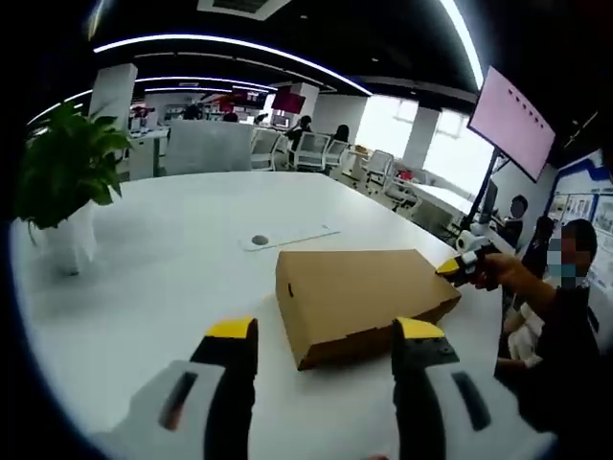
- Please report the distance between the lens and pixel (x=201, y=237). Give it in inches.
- The camera is 15.7 inches from pixel (x=201, y=237).
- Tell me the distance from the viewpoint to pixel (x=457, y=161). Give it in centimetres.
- It's roughly 364.6 centimetres from the lens.
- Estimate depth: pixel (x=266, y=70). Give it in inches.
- 162.6 inches, roughly.
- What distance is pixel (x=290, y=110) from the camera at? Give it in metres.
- It's about 2.894 metres away.
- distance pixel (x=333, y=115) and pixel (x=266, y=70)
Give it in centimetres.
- About 245.5 centimetres apart.
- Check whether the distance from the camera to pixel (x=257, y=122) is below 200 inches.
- yep
